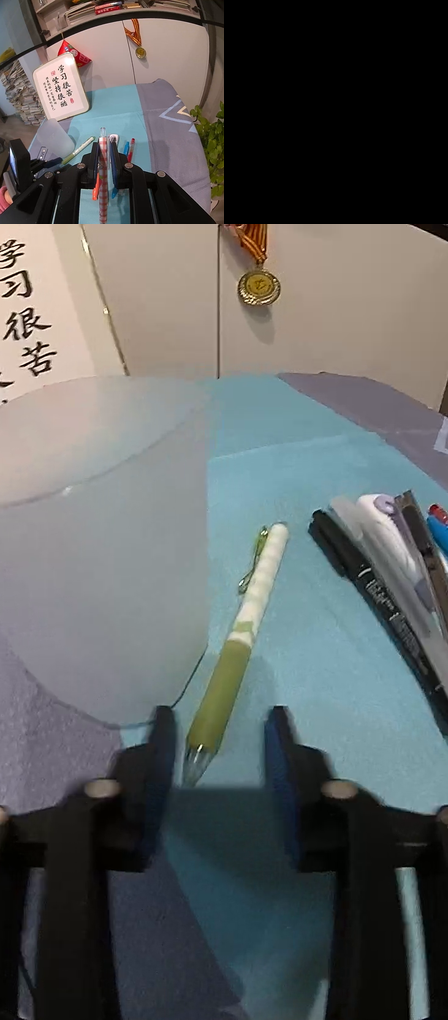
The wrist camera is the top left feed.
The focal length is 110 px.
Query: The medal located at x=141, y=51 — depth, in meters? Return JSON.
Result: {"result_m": 0.480}
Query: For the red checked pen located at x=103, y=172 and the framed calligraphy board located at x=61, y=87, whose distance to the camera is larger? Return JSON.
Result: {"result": "framed calligraphy board"}
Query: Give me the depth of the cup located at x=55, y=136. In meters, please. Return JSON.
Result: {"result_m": 0.211}
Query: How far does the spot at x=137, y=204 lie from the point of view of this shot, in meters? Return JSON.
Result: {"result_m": 0.041}
